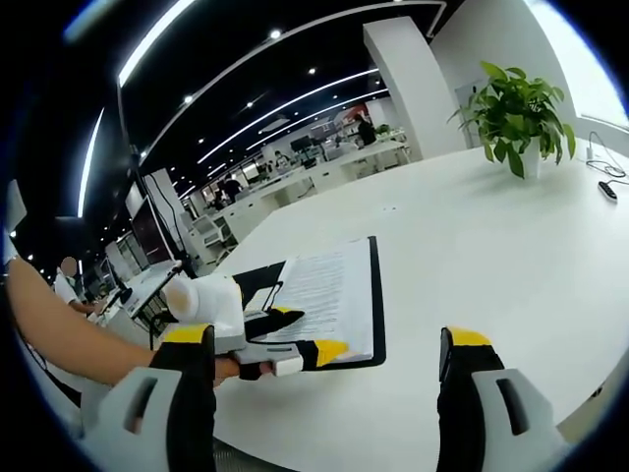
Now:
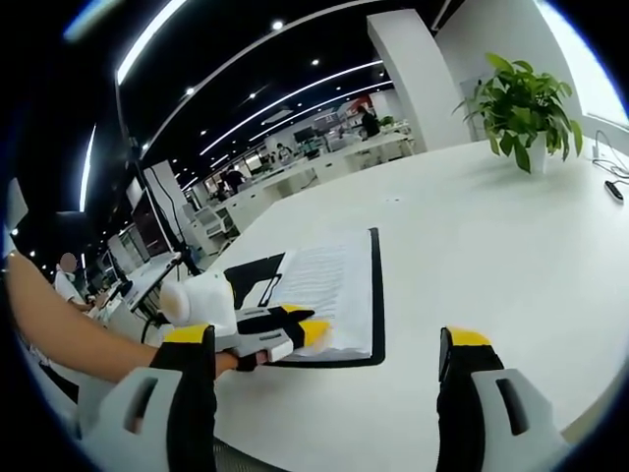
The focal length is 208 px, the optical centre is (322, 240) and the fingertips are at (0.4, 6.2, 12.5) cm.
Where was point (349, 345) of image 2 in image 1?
[351, 348]
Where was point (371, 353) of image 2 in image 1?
[372, 354]
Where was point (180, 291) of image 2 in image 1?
[190, 287]
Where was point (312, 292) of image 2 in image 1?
[313, 298]
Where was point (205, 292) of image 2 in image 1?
[214, 291]
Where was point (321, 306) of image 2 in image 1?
[322, 310]
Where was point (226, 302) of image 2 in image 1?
[234, 303]
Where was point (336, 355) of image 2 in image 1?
[339, 357]
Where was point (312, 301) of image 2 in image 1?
[313, 306]
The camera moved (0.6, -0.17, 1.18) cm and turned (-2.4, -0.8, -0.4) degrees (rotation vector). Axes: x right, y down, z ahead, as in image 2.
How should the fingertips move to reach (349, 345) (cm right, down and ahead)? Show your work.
Same point in image 1: (351, 348)
Lens distortion: small
With the camera's turn undone = (351, 348) rotated by (2.4, 0.8, 0.4) degrees = (353, 338)
Parallax in y = 338 − 345 = -7 px, too small to triangulate
Estimated depth ≈ 22.1 cm
Right of the camera ≈ 3.1 cm
Down from the camera ≈ 12.4 cm
From the fingertips = (right, down, depth) − fingertips = (3.1, 12.4, 22.1) − (0.4, 6.2, 12.5) = (2.7, 6.2, 9.6) cm
Between the fingers? no
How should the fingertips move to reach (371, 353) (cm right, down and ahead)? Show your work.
Same point in image 1: (372, 354)
Lens distortion: too large to triangulate
Estimated depth ≈ 20.6 cm
Right of the camera ≈ 5.5 cm
Down from the camera ≈ 12.8 cm
From the fingertips = (right, down, depth) − fingertips = (5.5, 12.8, 20.6) − (0.4, 6.2, 12.5) = (5.1, 6.6, 8.1) cm
Between the fingers? no
